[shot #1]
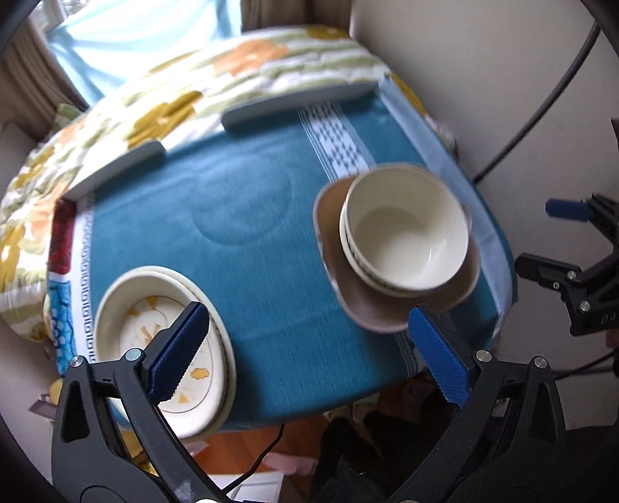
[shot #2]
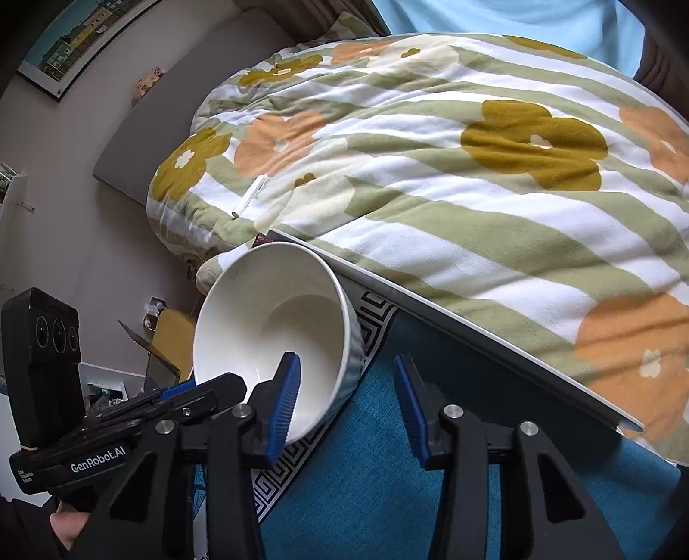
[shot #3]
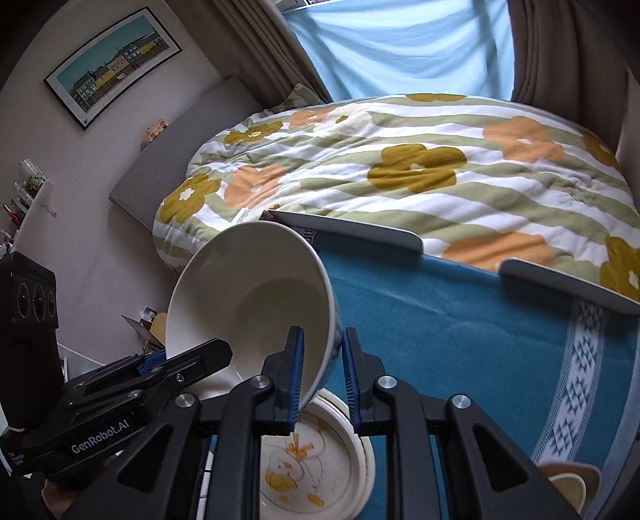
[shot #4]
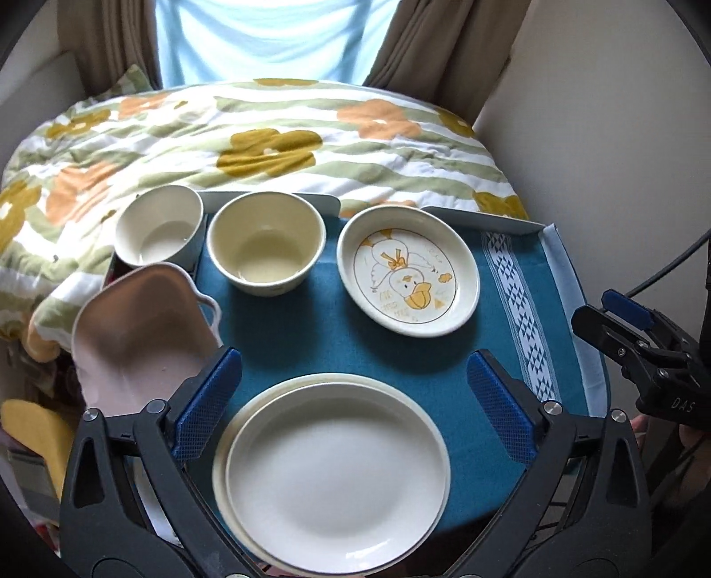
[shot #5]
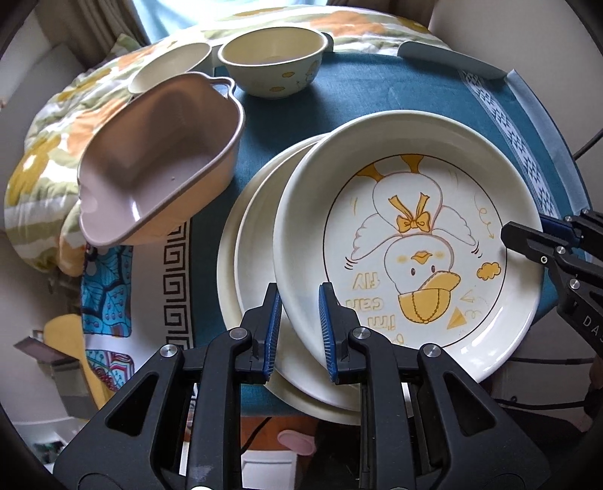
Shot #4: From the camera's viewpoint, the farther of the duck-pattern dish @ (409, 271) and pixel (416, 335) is the duck-pattern dish @ (409, 271).
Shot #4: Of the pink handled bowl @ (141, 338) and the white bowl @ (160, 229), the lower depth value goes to the pink handled bowl.
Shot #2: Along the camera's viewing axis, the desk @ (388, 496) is 126 mm out.
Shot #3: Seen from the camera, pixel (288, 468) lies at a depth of 208 mm.
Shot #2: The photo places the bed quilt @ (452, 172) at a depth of 367 mm.
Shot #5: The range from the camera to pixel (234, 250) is 129 mm.
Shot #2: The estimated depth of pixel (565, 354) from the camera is 222 mm.
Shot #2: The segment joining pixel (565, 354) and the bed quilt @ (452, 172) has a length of 314 mm.
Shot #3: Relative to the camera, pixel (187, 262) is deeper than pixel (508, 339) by 698 mm.
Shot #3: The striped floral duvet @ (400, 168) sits 645 mm from the camera.
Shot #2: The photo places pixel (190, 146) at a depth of 634 mm.
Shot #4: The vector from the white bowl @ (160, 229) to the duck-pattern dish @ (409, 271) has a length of 310 mm.
